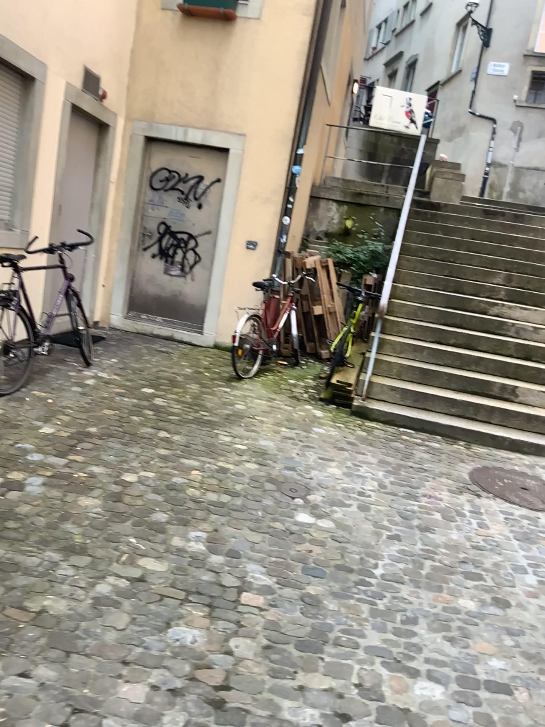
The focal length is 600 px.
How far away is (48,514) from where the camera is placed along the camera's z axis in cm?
286

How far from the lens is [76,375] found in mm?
4910

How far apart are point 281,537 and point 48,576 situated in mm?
1101

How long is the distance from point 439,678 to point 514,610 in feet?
2.18

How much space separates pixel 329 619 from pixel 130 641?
0.78 metres

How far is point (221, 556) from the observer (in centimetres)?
273

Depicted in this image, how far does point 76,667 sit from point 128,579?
501 millimetres

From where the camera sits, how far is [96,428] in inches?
155

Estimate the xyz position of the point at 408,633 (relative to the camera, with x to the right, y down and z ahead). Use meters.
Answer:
(0.54, 1.10, 2.39)

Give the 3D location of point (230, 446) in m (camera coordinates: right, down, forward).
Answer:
(-0.28, 0.60, 4.03)

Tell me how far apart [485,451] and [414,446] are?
594 millimetres

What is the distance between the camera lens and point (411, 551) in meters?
3.04

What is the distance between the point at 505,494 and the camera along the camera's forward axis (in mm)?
3955

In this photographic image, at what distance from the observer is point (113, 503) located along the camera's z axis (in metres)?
3.06

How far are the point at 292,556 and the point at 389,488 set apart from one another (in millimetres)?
1153

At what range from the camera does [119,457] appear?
3.58 meters

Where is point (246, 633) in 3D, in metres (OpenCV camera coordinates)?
(-0.09, 1.04, 2.26)

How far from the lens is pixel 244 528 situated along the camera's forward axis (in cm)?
301
